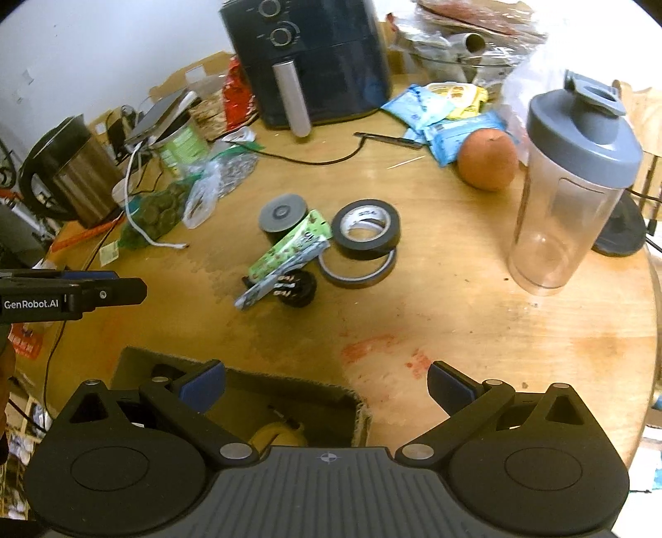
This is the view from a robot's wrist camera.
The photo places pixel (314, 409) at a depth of 19.6 cm.
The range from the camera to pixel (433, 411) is 17.8 cm.
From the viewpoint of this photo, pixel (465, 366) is 18.4 cm away.
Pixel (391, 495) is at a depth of 3.9 cm.
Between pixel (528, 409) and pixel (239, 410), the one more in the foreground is pixel (528, 409).
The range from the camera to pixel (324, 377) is 21.0 cm.
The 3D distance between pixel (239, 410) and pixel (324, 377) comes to 8.7 cm.
